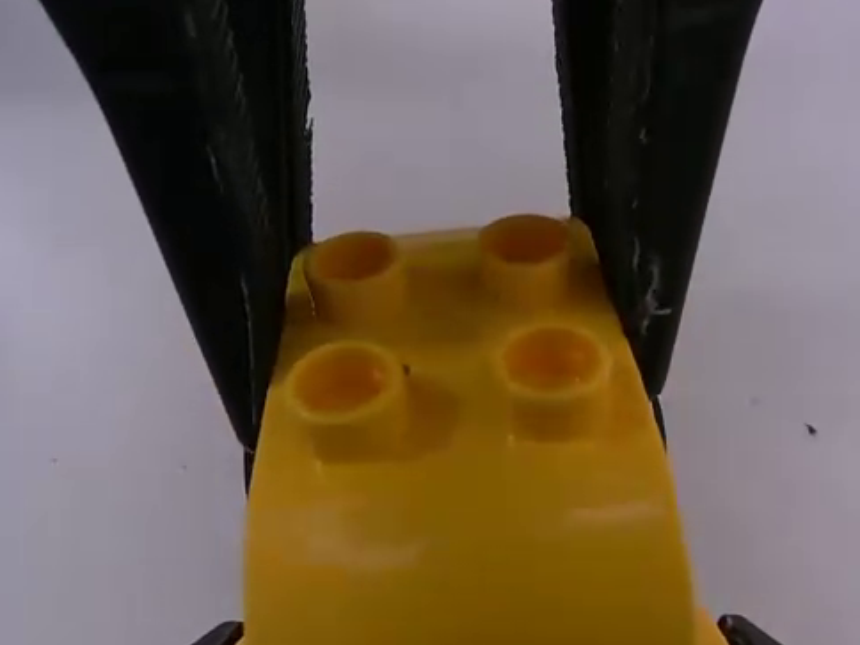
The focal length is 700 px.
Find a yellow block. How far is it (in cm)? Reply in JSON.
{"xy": [468, 585], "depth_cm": 5.1}
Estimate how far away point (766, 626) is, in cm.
10.9
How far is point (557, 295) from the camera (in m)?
0.067
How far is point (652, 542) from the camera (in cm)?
5.2
